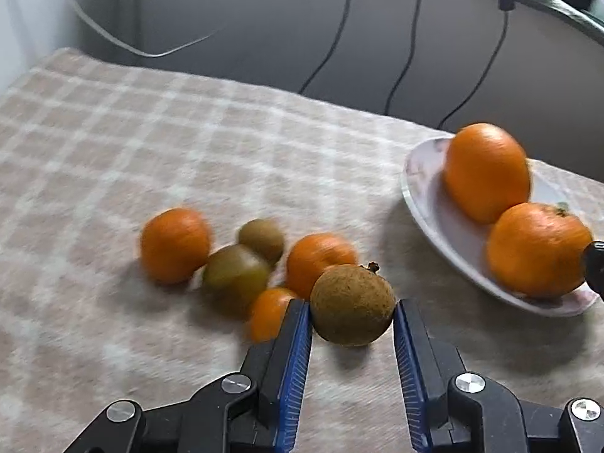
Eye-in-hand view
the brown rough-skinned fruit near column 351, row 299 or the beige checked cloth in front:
brown rough-skinned fruit
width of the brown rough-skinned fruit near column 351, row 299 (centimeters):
2.6
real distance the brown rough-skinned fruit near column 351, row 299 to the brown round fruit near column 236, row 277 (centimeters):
7.8
